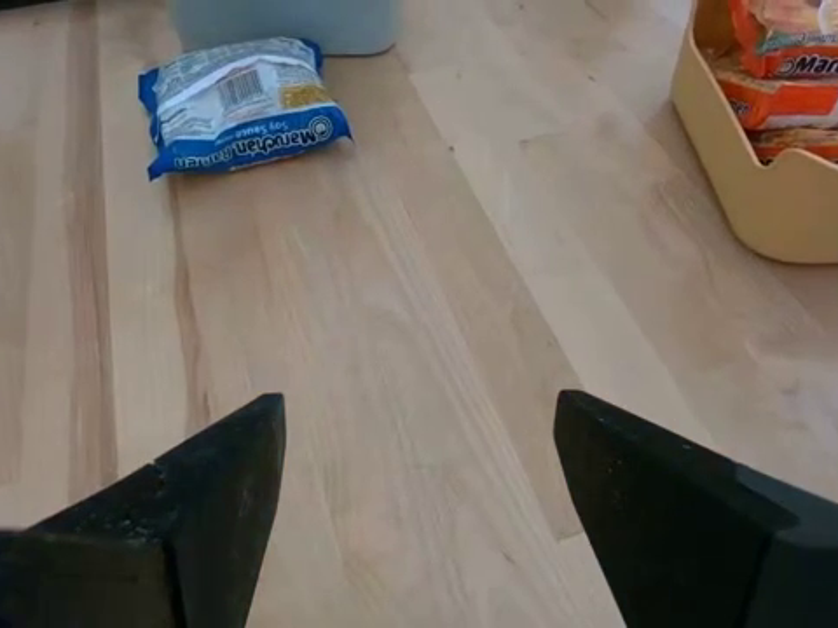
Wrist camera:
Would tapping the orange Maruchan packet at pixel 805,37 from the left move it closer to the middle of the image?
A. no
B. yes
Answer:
A. no
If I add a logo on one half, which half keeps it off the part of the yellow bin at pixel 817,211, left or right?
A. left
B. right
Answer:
A. left
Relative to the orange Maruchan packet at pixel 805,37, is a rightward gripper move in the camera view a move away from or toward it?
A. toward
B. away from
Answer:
A. toward
